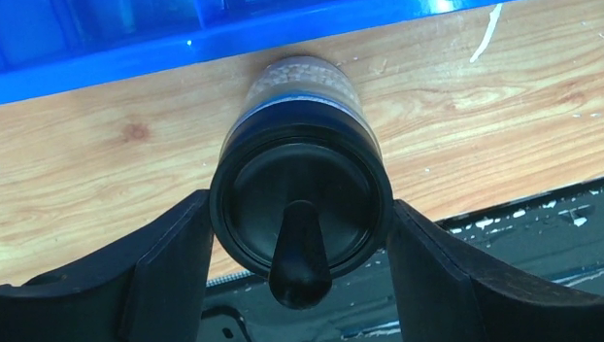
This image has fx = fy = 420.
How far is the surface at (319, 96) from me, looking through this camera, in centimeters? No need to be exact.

About 16 cm.

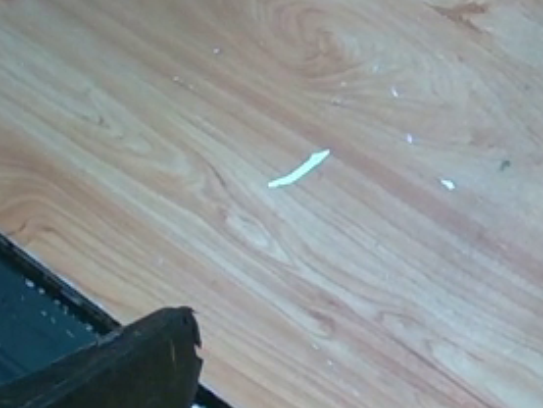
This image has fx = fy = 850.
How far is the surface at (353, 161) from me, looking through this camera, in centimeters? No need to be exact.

About 37 cm.

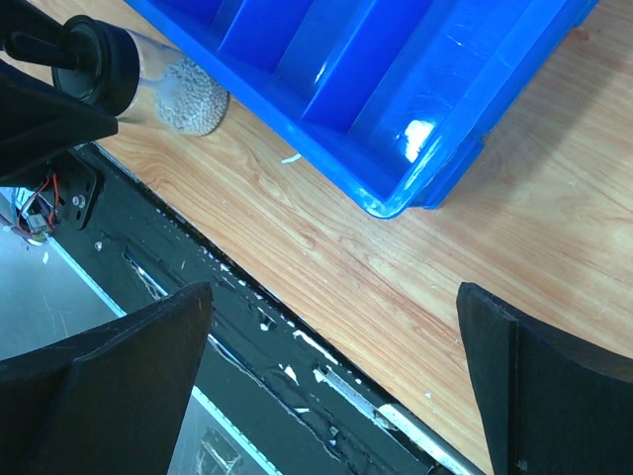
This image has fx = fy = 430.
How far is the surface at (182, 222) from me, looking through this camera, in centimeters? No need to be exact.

About 42 cm.

